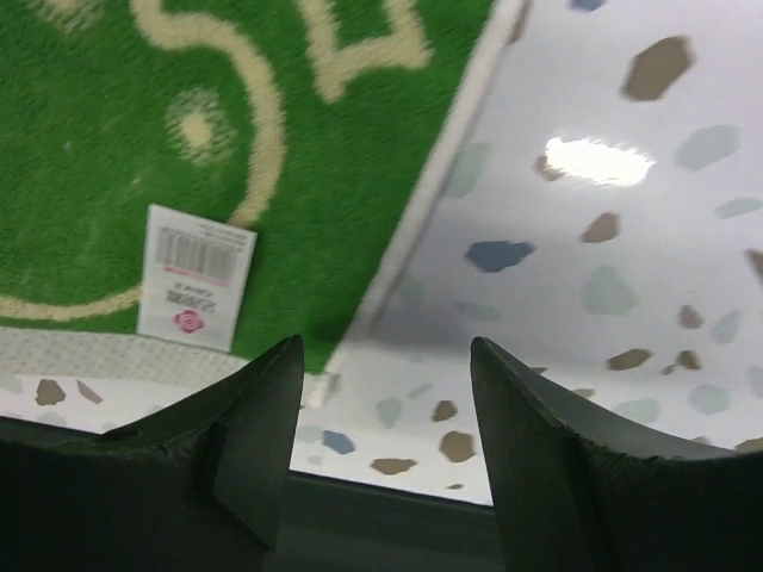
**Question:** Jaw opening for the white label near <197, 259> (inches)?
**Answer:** That'd be about 1.3 inches.

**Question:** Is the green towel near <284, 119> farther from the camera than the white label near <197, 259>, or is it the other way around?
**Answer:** The white label is deeper.

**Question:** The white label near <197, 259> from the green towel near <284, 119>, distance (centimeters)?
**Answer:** It's about 5.6 centimeters.

